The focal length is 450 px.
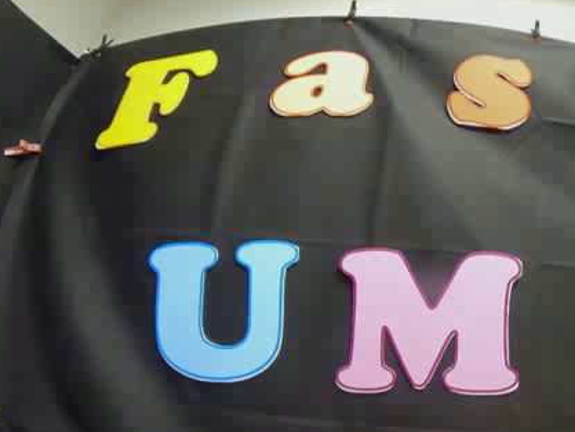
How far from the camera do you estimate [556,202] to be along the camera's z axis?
33.07 inches

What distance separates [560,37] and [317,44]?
25.69 inches

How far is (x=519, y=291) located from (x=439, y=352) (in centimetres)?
21.3

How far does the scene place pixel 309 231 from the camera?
0.910 metres

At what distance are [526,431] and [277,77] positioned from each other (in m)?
1.069

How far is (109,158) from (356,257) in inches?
27.79

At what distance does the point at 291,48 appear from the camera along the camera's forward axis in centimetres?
112.7

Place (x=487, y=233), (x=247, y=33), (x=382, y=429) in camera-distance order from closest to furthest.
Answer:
1. (x=382, y=429)
2. (x=487, y=233)
3. (x=247, y=33)

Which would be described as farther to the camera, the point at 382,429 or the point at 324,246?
the point at 324,246

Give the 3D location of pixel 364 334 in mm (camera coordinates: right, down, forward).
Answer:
(142, 253, 807)

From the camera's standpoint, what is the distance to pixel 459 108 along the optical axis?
3.186ft

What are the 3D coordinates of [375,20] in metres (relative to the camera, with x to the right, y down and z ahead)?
(0.168, -0.625, 1.128)

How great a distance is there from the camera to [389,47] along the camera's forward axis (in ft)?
3.560

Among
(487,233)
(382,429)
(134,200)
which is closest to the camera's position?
(382,429)

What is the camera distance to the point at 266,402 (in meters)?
0.793

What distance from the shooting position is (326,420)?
0.757m

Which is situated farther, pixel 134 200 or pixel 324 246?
pixel 134 200

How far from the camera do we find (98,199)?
3.452 feet

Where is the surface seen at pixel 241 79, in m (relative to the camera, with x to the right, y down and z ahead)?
(-0.143, -0.398, 1.108)

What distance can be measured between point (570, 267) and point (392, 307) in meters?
0.381

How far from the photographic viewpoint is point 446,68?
1023mm

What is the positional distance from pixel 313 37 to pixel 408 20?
250mm

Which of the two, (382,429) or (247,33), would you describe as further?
(247,33)
